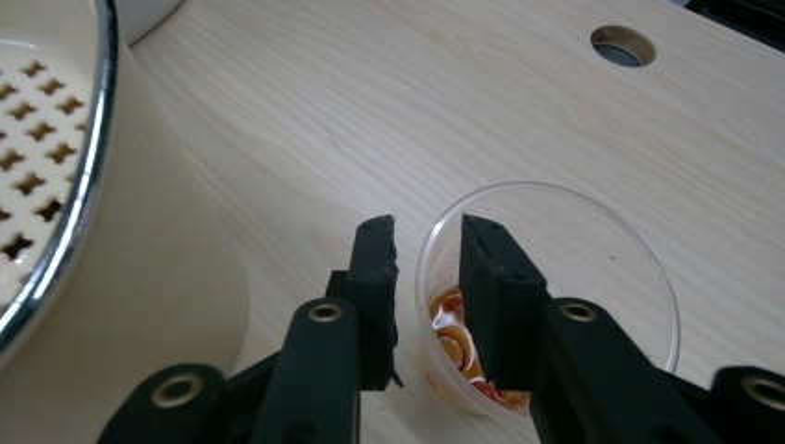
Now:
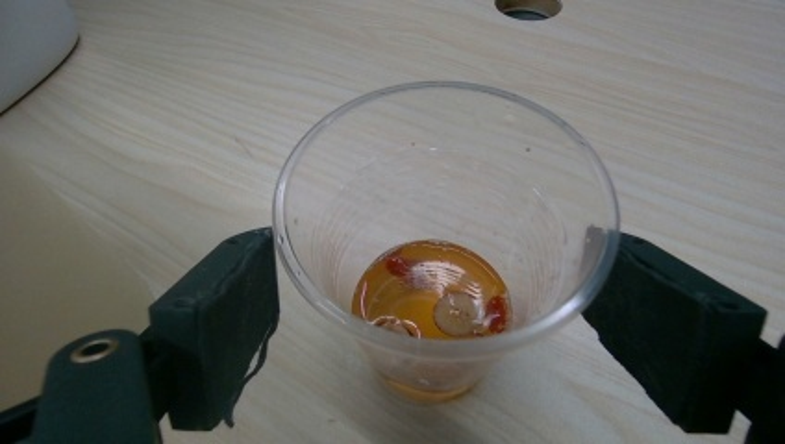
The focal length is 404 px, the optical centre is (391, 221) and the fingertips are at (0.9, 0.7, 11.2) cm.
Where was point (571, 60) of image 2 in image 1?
[650, 118]
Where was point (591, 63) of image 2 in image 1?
[669, 127]
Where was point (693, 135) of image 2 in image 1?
[746, 225]
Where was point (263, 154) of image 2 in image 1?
[350, 151]
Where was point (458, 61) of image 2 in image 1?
[542, 95]
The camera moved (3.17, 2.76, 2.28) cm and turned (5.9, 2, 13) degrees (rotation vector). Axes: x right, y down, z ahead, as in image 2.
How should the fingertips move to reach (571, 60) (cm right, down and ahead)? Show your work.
Same point in image 1: (650, 118)
Lens distortion: small
Without the rotation = (650, 118) rotated by (-5.9, -2, -13) degrees = (600, 112)
Parallax in y = 112 − 60 = 52 px
Pixels from centre = 112 − 221 = -109 px
Depth = (focal length × move down − pixels from centre × move ahead) ÷ parallax = (404 × 2.76 − (-109) × 2.28) ÷ 52 = (1115.04 − (-248.52)) ÷ 52 = 1363.56 ÷ 52 = 26.2 cm
Right of the camera = (x − centre x) × depth ÷ focal length = (571 − 391) × 26.2 ÷ 404 = 11.7 cm
Down from the camera = (y − centre y) × depth ÷ focal length = (60 − 221) × 26.2 ÷ 404 = -10.4 cm
From the fingertips = (right, down, depth) − fingertips = (11.7, -10.4, 26.2) − (0.9, 0.7, 11.2) = (10.8, -11.1, 15.0) cm
Would the fingertips close on that exact spot? no
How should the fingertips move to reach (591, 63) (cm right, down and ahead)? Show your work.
Same point in image 1: (669, 127)
Lens distortion: small
Without the rotation = (669, 127) rotated by (-5.9, -2, -13) degrees = (620, 116)
Parallax in y = 116 − 63 = 53 px
Pixels from centre = 116 − 221 = -105 px
Depth = (focal length × move down − pixels from centre × move ahead) ÷ parallax = (404 × 2.76 − (-105) × 2.28) ÷ 53 = (1115.04 − (-239.4)) ÷ 53 = 1354.44 ÷ 53 = 25.6 cm
Right of the camera ≈ 12.8 cm
Down from the camera ≈ -10.2 cm
From the fingertips = (right, down, depth) − fingertips = (12.8, -10.2, 25.6) − (0.9, 0.7, 11.2) = (11.9, -10.9, 14.4) cm
Would the fingertips close on that exact spot? no
